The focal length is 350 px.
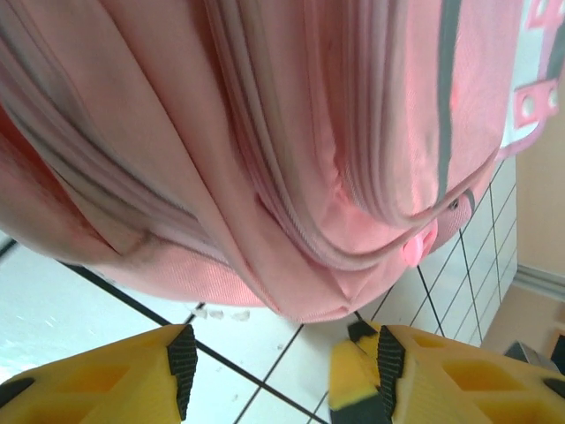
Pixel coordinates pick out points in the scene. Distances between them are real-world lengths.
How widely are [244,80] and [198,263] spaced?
0.220ft

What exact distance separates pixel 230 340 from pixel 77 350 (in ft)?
0.313

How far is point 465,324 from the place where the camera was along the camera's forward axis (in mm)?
617

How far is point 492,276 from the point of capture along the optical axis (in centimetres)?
66.3

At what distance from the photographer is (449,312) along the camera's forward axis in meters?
0.541

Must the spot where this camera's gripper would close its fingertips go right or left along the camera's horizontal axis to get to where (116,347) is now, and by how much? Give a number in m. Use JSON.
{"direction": "left", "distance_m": 0.037}

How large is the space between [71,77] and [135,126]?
0.060 ft

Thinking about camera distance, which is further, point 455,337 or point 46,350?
point 455,337

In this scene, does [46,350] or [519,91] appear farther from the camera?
[519,91]

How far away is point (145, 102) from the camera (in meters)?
0.095

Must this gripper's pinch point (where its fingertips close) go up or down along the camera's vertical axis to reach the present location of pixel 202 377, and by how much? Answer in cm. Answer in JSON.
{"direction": "down", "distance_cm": 7.1}

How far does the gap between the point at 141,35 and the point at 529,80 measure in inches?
9.26

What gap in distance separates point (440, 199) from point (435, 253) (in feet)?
0.962

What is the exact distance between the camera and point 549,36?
217 mm

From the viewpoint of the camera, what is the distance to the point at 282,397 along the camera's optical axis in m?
0.291

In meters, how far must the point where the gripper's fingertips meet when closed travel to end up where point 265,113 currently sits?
0.066

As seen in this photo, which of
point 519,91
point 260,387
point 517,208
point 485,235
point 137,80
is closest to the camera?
point 137,80

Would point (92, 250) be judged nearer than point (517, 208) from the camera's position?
Yes

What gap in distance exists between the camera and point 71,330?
0.530 feet

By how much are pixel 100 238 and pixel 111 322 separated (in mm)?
79

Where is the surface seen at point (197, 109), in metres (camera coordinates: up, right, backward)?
(0.030, -0.024, -0.101)

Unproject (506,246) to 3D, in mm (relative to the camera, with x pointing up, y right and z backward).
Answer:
(-63, 444, -681)

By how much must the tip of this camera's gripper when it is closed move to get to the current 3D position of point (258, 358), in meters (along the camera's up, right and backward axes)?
(-0.072, -0.018, -0.163)

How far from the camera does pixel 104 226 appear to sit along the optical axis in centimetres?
11.3

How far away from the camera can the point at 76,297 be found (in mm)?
159

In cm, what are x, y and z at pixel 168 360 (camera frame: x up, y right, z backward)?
(-3.2, -2.5, -7.7)

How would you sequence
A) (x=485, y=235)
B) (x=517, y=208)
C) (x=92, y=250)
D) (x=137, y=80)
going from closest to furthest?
1. (x=137, y=80)
2. (x=92, y=250)
3. (x=485, y=235)
4. (x=517, y=208)
